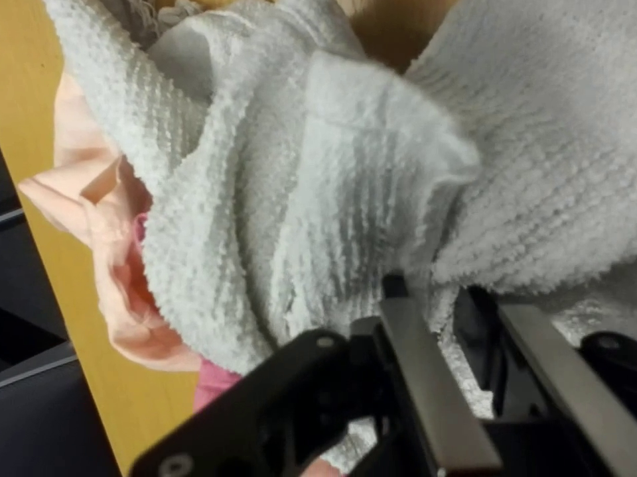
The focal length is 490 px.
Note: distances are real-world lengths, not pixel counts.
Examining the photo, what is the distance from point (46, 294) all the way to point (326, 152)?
114.19 inches

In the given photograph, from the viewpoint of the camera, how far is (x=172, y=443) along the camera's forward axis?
8.4cm

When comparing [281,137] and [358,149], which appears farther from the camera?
[281,137]

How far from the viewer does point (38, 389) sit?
45.5cm

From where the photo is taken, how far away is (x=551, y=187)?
0.116 m

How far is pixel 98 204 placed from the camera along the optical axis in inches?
8.38

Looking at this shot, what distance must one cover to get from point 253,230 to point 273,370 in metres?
0.059

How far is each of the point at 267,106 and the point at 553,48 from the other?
0.271 ft

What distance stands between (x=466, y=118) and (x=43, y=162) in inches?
11.84

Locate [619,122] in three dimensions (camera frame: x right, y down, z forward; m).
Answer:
(0.072, -0.028, 0.113)

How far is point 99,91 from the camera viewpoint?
19.9 cm

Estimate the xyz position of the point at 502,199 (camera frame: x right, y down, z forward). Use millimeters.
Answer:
(48, -10, 124)

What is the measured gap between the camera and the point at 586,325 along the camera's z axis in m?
0.134

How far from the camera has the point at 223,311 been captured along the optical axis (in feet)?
0.498

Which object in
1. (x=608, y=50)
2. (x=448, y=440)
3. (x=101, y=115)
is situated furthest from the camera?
(x=101, y=115)

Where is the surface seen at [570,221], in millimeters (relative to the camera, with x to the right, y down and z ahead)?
(63, -4, 118)

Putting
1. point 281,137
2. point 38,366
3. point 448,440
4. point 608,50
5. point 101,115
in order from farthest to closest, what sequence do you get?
point 38,366, point 101,115, point 281,137, point 608,50, point 448,440

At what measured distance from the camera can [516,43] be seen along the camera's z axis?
131mm

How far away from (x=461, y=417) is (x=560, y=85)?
0.289ft

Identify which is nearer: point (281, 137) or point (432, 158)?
point (432, 158)

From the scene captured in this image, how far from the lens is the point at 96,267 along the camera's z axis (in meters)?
0.223

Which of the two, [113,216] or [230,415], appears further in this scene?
[113,216]
